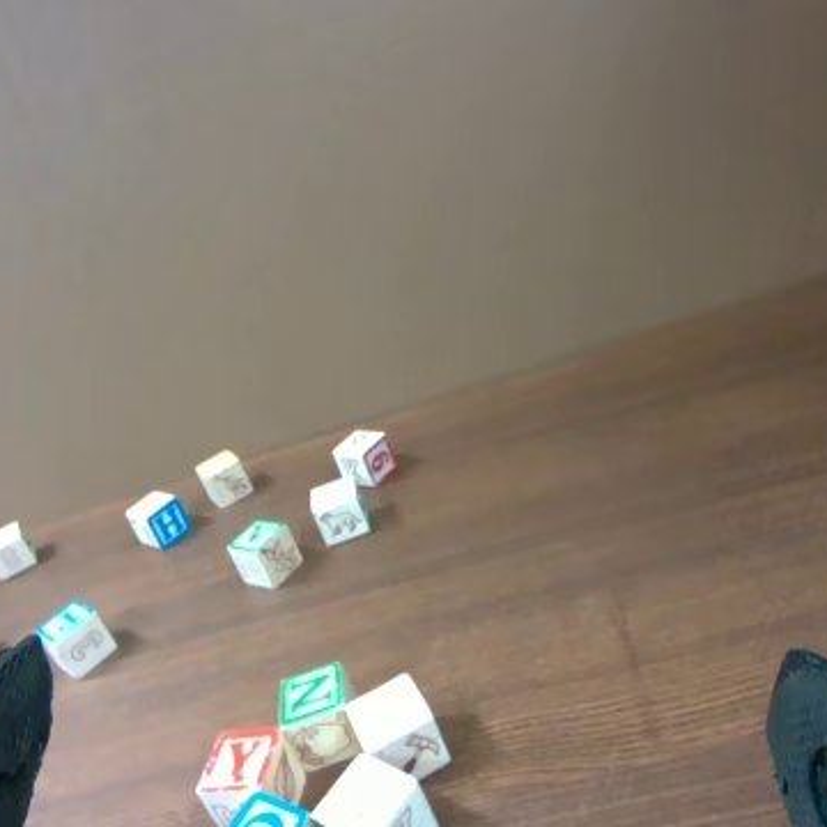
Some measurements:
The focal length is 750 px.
Input: A speaker who always confuses left and right asks for 'the right one' of the pale wooden cube at (389,715) and the blue-print cube at (79,642) in this picture. Which do they actually want, the pale wooden cube at (389,715) or the blue-print cube at (79,642)?
Output: the blue-print cube
Input: Panning which way, left or right, would be a mistake if you want the blue-print cube at (79,642) centred in the shot?
Output: right
